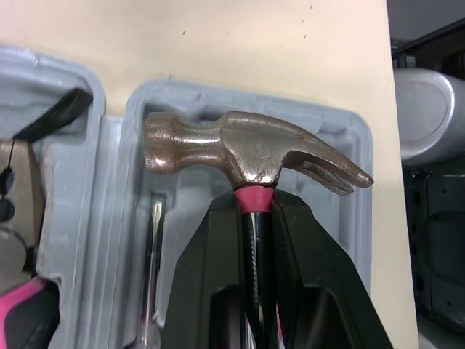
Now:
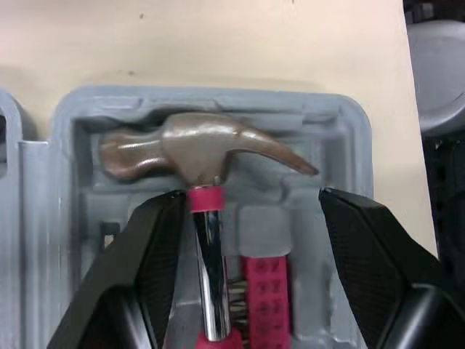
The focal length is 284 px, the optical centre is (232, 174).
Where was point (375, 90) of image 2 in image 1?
[375, 113]
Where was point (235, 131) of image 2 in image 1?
moved
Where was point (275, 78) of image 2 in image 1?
[297, 94]
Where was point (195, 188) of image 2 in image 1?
moved
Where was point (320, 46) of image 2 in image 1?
[334, 72]
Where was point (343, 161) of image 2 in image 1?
hidden
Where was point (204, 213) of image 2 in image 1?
moved
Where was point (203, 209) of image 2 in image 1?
moved
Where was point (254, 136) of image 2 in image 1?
moved
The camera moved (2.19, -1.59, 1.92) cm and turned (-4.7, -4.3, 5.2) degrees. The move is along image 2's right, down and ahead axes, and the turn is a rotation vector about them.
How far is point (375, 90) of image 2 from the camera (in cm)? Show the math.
Same point in image 1: (375, 113)
Lens distortion: small
Without the rotation = (375, 113) rotated by (4.7, 4.3, -5.2) degrees = (399, 70)
Shift in x = 399 - 375 = 24 px
Pixels from centre = 399 - 232 = 167 px
Depth = (focal length · move right - pixels from centre · move ahead) / shift = (284 · 2.19 - 167 · 1.92) / 24 = (621.96 - 320.64) / 24 = 301.32 / 24 = 12.6 cm
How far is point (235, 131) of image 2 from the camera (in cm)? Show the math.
Same point in image 1: it moved, so can't triangulate
Estimated depth ≈ 9.9 cm
